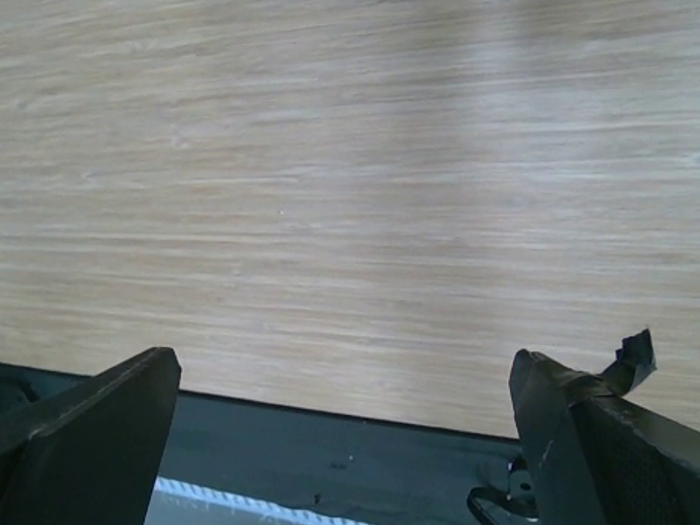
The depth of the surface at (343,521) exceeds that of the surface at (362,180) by 6.1 in.
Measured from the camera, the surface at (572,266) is 10.8 in away.
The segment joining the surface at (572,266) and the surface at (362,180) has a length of 4.2 in.
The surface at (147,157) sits 12.9 in from the camera.
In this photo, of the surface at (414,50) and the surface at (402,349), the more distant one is the surface at (402,349).
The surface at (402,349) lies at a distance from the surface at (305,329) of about 2.4 in.
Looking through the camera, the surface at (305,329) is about 14.0 in away.
